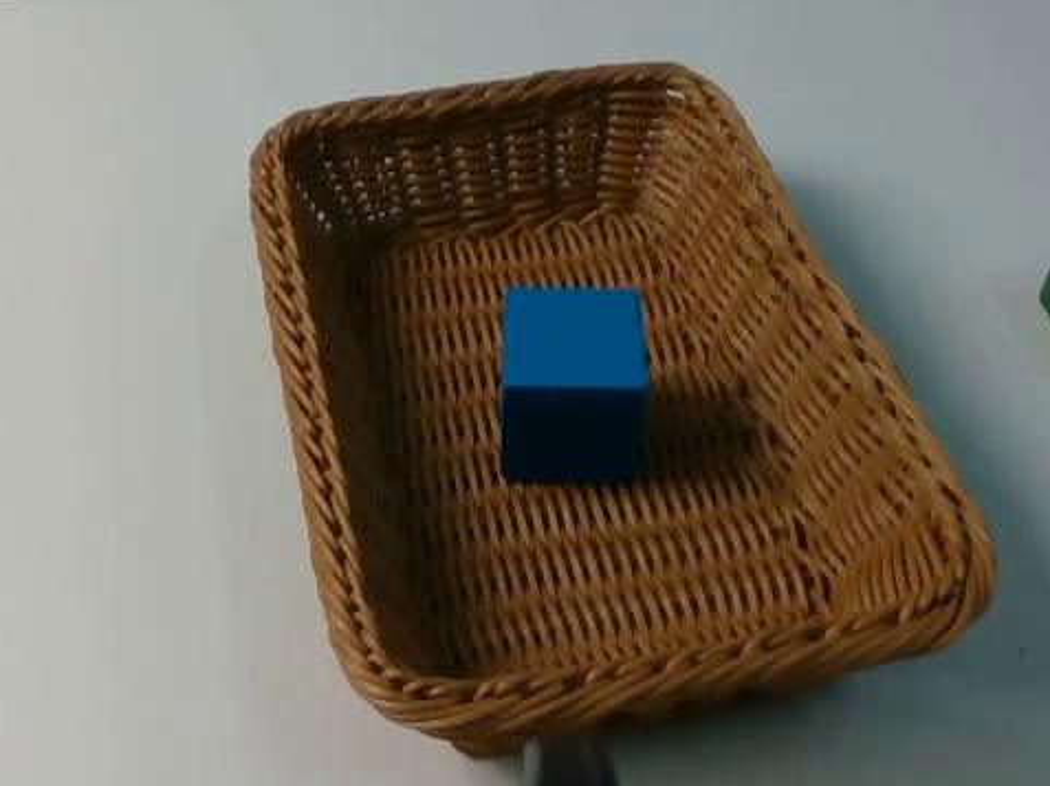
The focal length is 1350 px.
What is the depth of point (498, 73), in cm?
69.6
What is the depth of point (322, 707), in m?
0.455
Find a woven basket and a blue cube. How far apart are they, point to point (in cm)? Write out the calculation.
Woven basket: at (800, 540), depth: about 47.7 cm
Blue cube: at (575, 342), depth: about 47.1 cm
Offset in the image plane: about 10.6 cm
Depth offset = 47.7 - 47.1 = 0.6 cm
Straight-line distance = sqrt(offset in the image plane^2 + depth offset^2) = sqrt(10.6^2 + 0.6^2) = 10.6 cm
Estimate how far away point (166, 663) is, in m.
0.468
